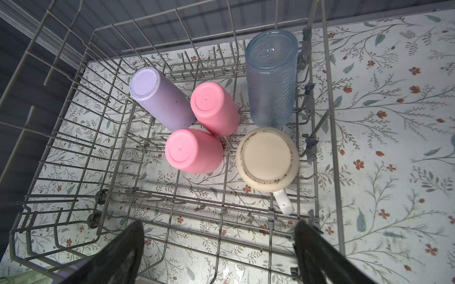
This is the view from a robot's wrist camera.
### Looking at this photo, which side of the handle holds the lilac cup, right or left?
Left.

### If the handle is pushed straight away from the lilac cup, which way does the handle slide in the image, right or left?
Right.

